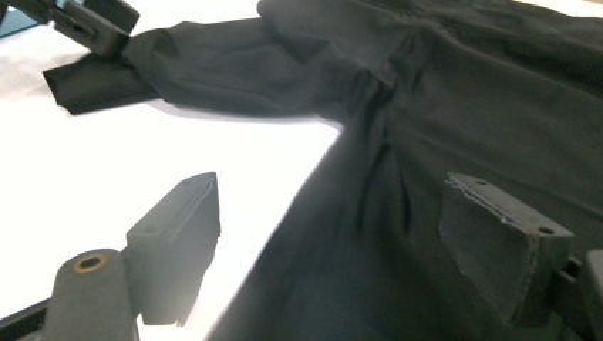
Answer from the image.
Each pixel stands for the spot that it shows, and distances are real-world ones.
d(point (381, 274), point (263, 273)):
5.6 centimetres.
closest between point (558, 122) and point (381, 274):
Point (381, 274).
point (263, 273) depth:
14.8 centimetres.
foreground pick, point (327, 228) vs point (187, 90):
Point (327, 228).
